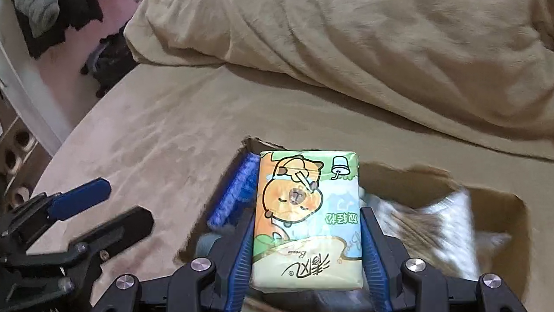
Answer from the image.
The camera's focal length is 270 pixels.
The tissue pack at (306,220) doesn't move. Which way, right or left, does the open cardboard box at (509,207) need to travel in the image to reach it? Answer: Left
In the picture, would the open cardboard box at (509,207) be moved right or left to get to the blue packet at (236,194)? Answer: Left
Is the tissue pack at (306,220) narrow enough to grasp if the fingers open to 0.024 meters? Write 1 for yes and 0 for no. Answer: 0
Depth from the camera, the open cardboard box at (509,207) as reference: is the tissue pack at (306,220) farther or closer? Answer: Closer
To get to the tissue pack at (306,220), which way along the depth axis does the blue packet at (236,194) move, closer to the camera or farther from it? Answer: Closer
